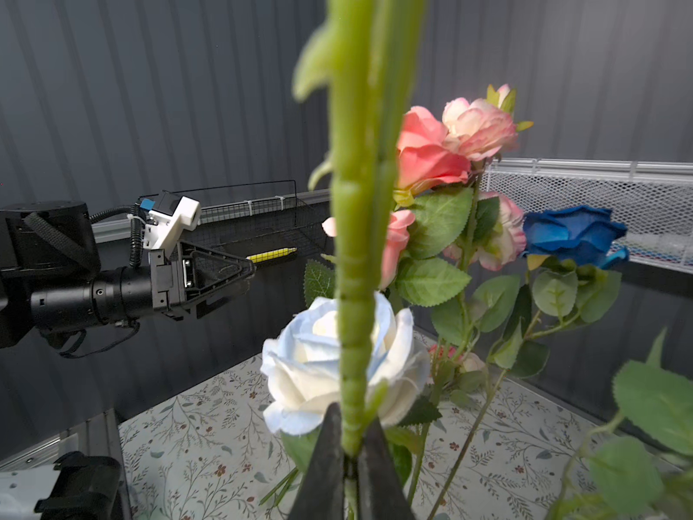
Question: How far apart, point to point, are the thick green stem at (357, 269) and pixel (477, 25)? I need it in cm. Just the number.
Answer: 75.6

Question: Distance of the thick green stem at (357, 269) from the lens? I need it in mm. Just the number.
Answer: 48

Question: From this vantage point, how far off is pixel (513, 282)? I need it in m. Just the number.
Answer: 0.241

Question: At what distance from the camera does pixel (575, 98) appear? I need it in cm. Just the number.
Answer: 49.9

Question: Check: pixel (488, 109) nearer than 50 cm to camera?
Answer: Yep.

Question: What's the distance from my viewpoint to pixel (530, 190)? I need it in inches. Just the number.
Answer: 21.7

